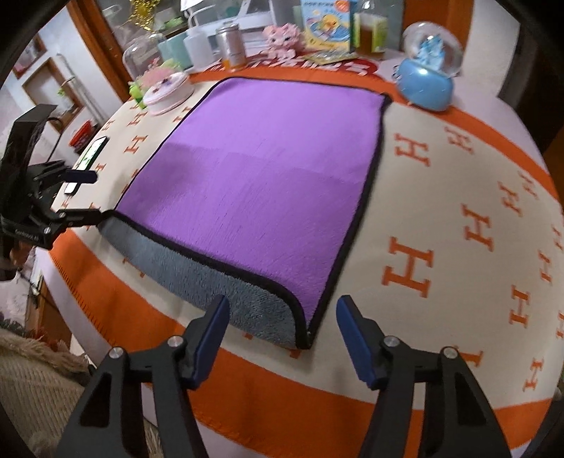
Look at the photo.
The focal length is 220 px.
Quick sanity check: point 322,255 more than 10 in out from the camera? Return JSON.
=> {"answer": false}
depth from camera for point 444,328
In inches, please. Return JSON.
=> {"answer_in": 5}
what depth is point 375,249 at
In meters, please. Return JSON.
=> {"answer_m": 0.17}
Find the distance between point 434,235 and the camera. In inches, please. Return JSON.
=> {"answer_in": 7}
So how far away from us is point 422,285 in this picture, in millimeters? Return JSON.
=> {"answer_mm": 155}
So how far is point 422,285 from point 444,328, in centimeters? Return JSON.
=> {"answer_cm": 5}
